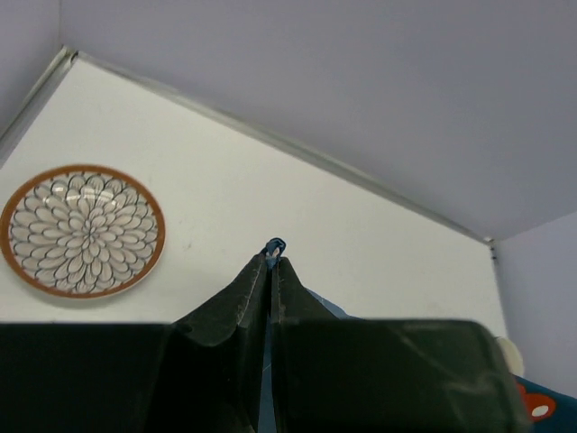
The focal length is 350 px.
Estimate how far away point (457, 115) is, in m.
0.669
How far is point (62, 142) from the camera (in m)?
0.552
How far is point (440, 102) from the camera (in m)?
0.649
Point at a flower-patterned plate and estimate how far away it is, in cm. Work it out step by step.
Position in the image: (83, 225)
Edge pixels: (82, 165), (82, 298)
Size in pixels = 298 - 165 = 133 px
Real size: about 19.5 cm
Distance from the camera = focal length * real size / size in pixels = 350 * 19.5 / 133 = 51.3 cm
